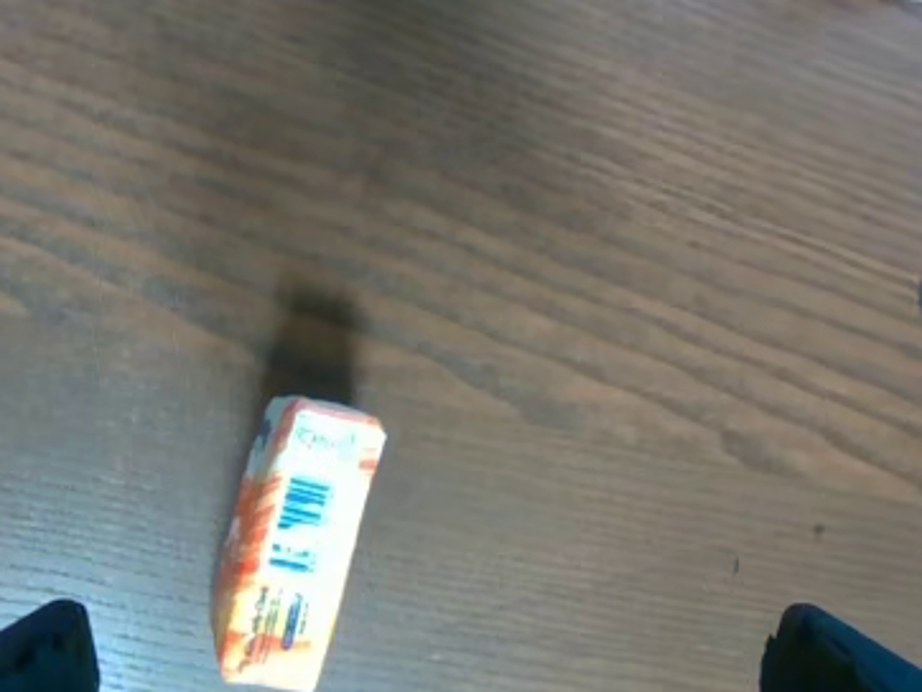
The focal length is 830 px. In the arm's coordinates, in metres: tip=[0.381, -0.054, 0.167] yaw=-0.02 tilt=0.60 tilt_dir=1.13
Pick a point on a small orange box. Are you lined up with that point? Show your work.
Small orange box: pixel (319, 446)
Spot straight below the gripper: (290, 526)
Error right in the image ≈ 0.007 m
Error up in the image ≈ 0.020 m
Image right, in the arm's axes = (cos(yaw), sin(yaw)) = (cos(-0.02), sin(-0.02)) = (1.000, -0.020)
Image up, in the arm's axes = (-sin(yaw), cos(yaw)) = (0.020, 1.000)
Move = error right × image right + error up × image up = 0.007 × (1.000, -0.020) + 0.020 × (0.020, 1.000) = (0.007, 0.020) m
Goal = tip + move = (0.381, -0.054) + (0.007, 0.020) = (0.388, -0.034) m
Distance to move = √(0.007² + 0.020²) = 0.021 m
Lined up (within 0.02 m)? 0.021 ≥ 0.02, so no
